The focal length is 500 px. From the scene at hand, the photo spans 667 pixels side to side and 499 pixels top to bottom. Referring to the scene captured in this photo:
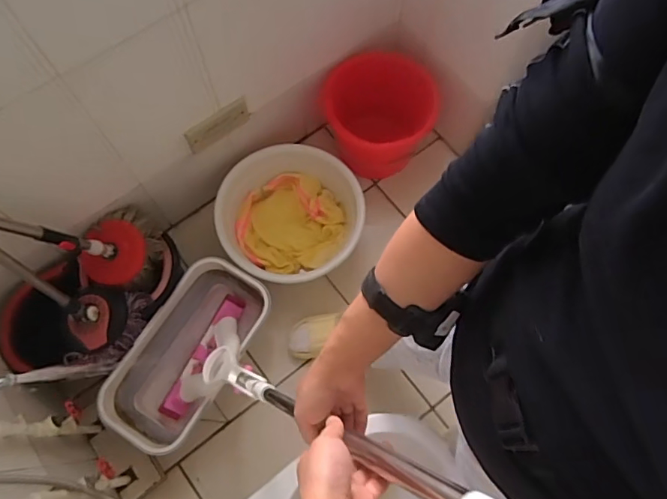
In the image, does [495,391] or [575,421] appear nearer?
[575,421]

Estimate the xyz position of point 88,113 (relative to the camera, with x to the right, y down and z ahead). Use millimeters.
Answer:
(-448, -248, 908)

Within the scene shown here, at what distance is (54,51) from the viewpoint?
0.760 meters

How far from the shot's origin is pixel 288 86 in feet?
4.054

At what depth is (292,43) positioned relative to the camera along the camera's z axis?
1155 mm

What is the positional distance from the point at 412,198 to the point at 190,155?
62.5 cm

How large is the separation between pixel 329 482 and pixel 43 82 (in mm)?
760

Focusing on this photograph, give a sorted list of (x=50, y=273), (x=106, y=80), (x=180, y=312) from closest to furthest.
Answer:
1. (x=106, y=80)
2. (x=50, y=273)
3. (x=180, y=312)

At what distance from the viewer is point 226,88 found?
1093 millimetres

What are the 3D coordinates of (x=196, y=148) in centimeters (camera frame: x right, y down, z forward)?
(-31.9, -23.6, 116.4)

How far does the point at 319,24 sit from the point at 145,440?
3.363 feet

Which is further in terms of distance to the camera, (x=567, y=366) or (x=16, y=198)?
(x=16, y=198)

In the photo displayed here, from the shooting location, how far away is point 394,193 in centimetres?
143.3

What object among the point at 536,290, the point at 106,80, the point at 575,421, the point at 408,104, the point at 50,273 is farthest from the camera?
the point at 408,104

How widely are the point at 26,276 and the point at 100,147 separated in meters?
0.282

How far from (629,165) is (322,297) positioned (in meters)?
1.193

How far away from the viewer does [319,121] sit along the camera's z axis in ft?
4.683

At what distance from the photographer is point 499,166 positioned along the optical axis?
1.093 feet

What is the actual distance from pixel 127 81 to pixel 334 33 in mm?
531

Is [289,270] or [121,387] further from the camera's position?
[289,270]

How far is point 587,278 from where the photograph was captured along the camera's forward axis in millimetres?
279

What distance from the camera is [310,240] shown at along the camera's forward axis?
1.327 metres

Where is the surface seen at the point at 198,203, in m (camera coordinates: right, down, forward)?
(-0.361, -0.123, 1.330)
